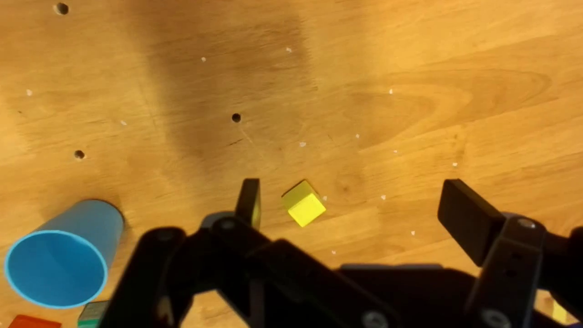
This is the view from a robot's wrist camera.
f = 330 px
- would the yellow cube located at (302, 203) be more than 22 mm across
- Yes
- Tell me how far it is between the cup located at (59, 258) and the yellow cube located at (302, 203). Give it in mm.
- 245 mm
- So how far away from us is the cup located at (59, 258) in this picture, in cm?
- 32.7 cm
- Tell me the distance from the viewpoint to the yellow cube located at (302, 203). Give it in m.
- 0.359 m
